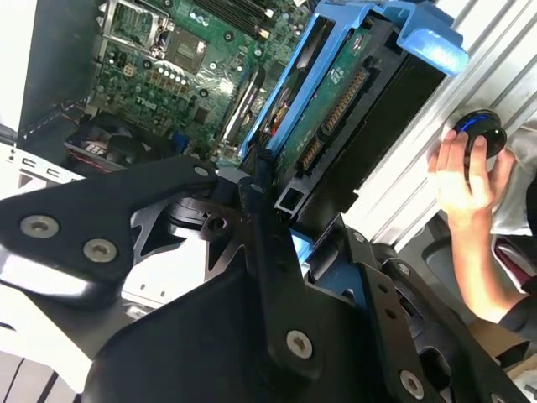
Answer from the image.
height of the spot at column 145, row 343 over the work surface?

41.6 cm

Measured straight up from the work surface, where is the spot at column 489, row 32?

0.0 cm

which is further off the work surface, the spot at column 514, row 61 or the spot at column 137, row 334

the spot at column 137, row 334

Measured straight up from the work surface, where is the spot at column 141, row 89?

2.7 cm

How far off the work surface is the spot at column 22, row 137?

15.7 cm

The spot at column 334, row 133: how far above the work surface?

34.3 cm

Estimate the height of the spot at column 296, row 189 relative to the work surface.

34.5 cm

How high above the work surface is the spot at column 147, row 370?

42.0 cm

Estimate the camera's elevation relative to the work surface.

45.1 cm

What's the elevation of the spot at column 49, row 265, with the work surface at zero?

40.7 cm

